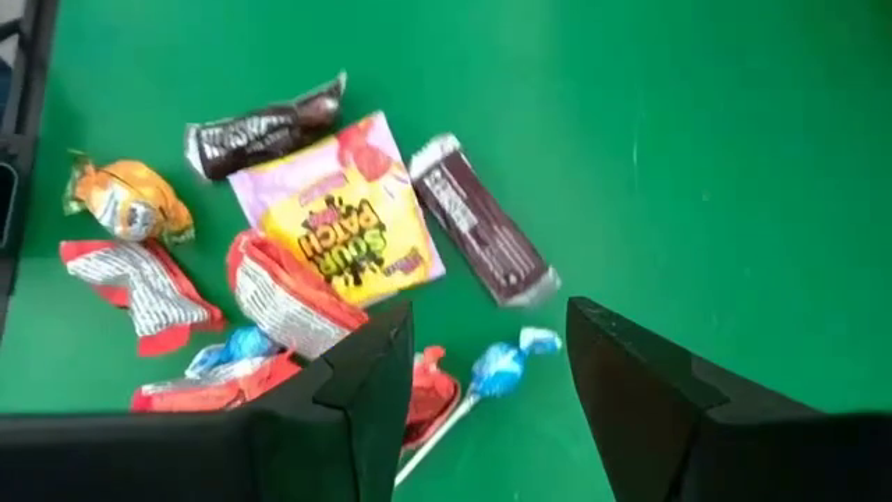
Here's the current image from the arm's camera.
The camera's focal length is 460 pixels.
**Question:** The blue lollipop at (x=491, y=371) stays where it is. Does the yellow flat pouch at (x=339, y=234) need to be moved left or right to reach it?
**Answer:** right

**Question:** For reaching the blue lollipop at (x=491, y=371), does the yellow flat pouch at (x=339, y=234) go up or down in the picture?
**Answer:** down

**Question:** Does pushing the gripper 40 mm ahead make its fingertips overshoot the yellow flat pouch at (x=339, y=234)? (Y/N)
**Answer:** N.

